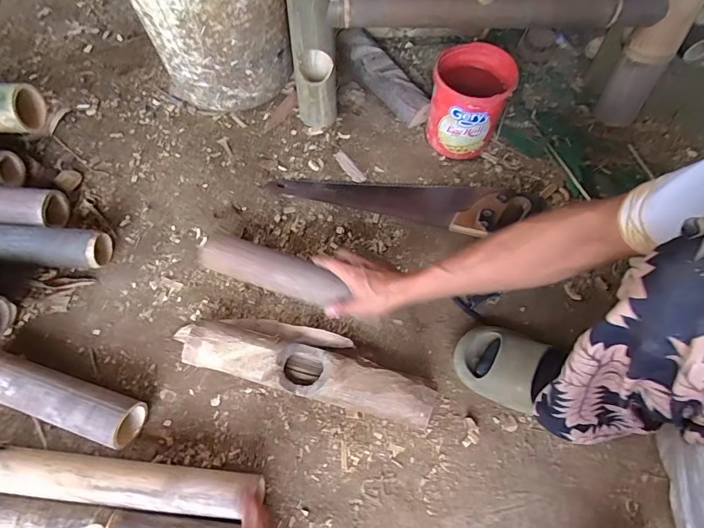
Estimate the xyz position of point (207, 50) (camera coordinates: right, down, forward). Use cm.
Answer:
(-25.5, -37.6, 72.3)

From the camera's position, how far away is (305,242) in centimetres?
74.5

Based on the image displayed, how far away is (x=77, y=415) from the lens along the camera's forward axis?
1.782 ft

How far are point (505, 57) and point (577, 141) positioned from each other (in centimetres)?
23.9

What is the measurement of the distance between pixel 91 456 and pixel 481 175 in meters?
0.793

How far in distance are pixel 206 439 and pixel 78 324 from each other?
287mm

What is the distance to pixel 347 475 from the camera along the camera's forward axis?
58.0cm

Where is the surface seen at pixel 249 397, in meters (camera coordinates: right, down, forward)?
(-0.154, 0.201, 0.616)

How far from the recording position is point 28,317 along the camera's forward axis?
2.194ft

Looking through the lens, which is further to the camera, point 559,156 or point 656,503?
point 559,156

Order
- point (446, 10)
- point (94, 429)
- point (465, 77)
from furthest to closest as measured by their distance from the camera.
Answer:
point (465, 77) > point (446, 10) > point (94, 429)

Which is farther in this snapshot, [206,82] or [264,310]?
[206,82]

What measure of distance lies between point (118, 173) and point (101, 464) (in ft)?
1.757

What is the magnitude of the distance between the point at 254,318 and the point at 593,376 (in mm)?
480

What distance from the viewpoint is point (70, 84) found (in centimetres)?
90.4

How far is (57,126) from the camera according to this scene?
85.3cm

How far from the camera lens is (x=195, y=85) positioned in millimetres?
803

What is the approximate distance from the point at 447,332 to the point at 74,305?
2.016ft

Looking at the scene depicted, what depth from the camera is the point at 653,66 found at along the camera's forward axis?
773 mm

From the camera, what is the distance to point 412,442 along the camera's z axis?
1.971 feet

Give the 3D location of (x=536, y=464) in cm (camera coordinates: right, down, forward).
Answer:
(26.6, 28.8, 59.2)

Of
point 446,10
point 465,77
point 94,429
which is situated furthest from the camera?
point 465,77

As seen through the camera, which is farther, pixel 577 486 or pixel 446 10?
pixel 446 10
